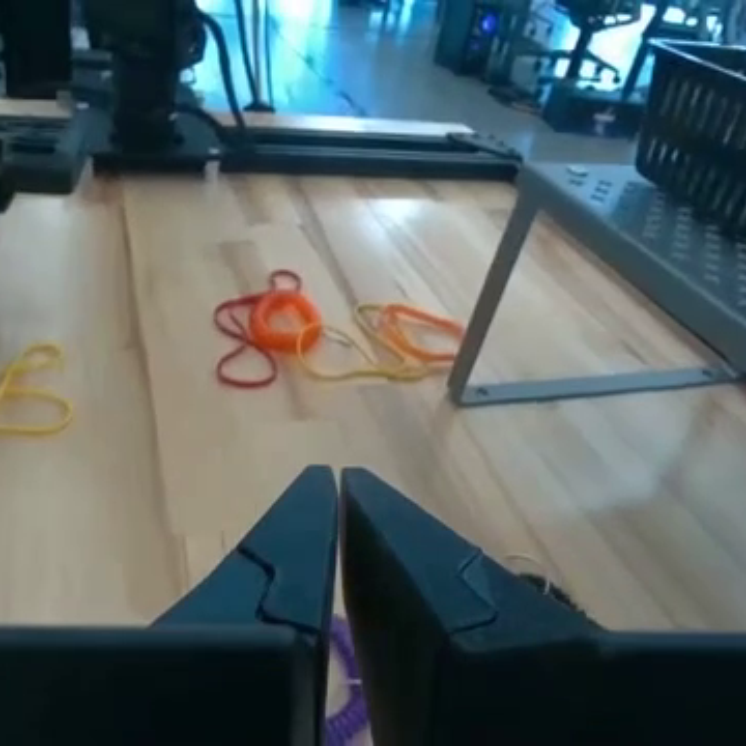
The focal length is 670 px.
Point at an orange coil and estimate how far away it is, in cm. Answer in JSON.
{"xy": [280, 301], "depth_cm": 43.4}
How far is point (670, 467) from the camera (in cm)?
36.0
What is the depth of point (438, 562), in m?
0.071
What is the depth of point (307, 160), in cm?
62.4
